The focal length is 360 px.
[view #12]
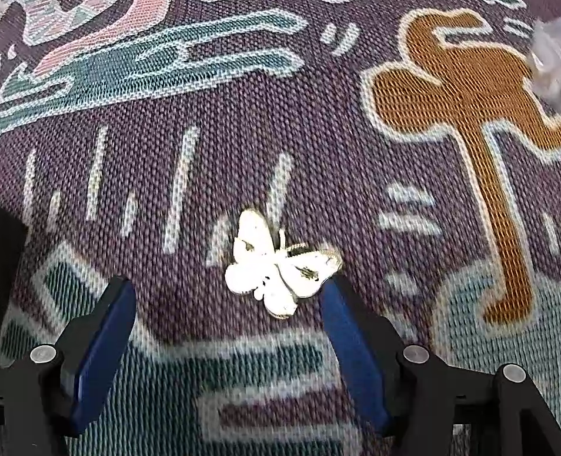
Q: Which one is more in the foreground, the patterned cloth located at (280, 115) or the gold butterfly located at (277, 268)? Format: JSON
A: {"estimate": "gold butterfly"}
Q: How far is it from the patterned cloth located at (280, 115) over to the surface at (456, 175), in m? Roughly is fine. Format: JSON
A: {"estimate_m": 0.08}
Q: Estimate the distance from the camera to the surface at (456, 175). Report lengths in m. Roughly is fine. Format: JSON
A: {"estimate_m": 0.14}
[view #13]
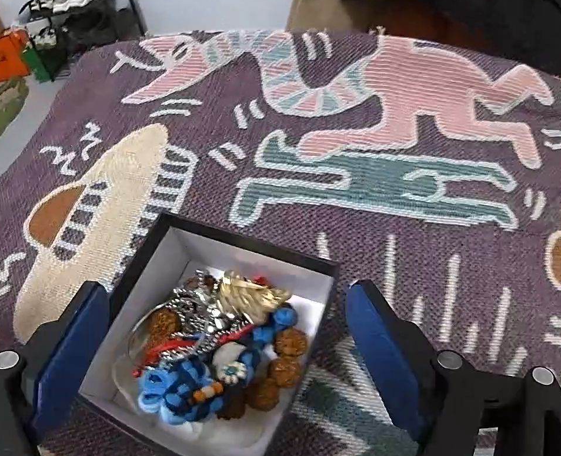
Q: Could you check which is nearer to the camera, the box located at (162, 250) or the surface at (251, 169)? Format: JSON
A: {"estimate": "box located at (162, 250)"}
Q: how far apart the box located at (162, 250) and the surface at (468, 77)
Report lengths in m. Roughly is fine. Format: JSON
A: {"estimate_m": 0.31}
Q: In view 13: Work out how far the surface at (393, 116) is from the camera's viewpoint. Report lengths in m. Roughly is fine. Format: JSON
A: {"estimate_m": 0.30}
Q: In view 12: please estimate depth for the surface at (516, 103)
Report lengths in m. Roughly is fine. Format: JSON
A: {"estimate_m": 0.16}
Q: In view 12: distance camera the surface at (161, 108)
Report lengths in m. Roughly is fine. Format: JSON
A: {"estimate_m": 0.17}
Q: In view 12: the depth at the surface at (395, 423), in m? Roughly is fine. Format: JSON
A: {"estimate_m": 0.07}
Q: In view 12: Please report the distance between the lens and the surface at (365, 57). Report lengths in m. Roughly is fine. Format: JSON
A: {"estimate_m": 0.17}
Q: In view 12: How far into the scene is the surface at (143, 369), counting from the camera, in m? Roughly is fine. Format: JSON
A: {"estimate_m": 0.12}
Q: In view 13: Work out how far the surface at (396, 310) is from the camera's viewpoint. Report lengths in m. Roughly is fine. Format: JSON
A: {"estimate_m": 0.22}
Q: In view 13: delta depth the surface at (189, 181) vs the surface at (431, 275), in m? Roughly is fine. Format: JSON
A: {"estimate_m": 0.05}
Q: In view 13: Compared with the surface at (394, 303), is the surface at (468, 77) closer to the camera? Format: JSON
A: {"estimate": false}
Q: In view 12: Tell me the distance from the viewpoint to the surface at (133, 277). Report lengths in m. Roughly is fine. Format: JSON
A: {"estimate_m": 0.13}
